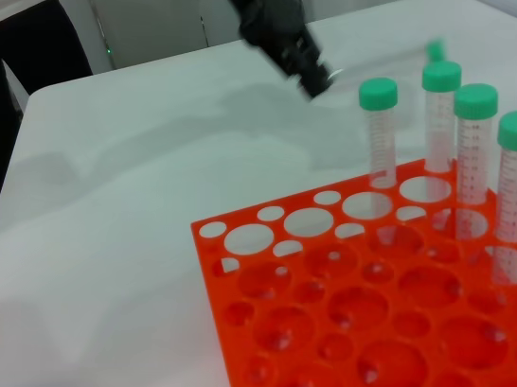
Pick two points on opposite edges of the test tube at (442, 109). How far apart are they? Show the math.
Physical size ~ 6.6 cm
Opposite edges: (442, 61), (442, 172)
Size in the image = 172 - 61 = 111 px
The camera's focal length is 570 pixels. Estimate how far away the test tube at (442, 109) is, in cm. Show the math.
Depth = focal length * physical size / size in the image = 570 * 6.6 / 111 = 33.9 cm
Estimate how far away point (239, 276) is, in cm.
31.2
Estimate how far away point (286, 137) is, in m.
0.55
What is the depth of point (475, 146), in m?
0.30
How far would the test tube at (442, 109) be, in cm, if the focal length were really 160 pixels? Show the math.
Depth = focal length * physical size / size in the image = 160 * 6.6 / 111 = 9.5 cm
